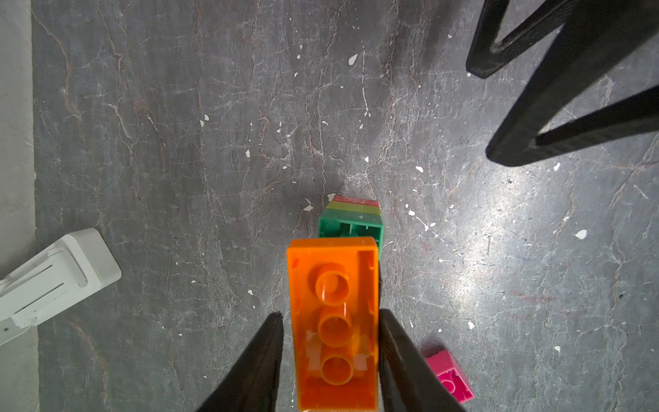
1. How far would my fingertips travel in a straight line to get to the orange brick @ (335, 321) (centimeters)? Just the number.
1.1
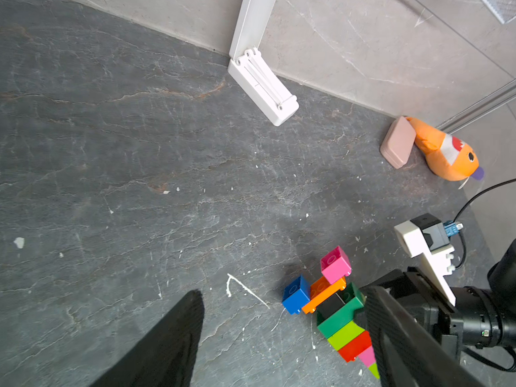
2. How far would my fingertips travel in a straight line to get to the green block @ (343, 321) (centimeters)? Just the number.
22.8
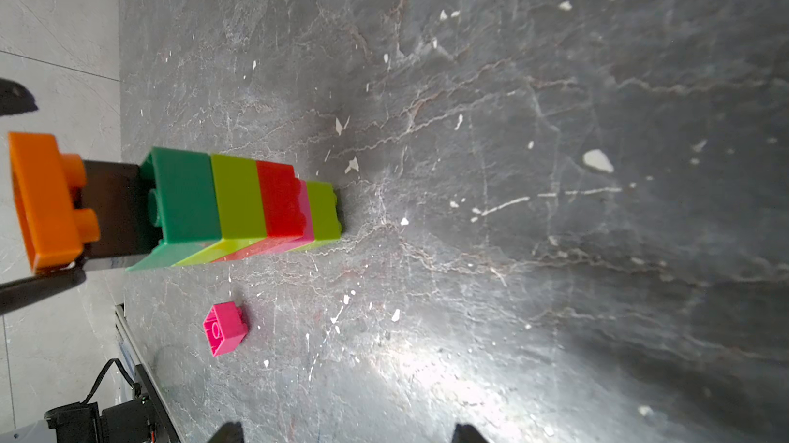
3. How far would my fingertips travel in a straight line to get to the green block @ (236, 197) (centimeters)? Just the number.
9.3
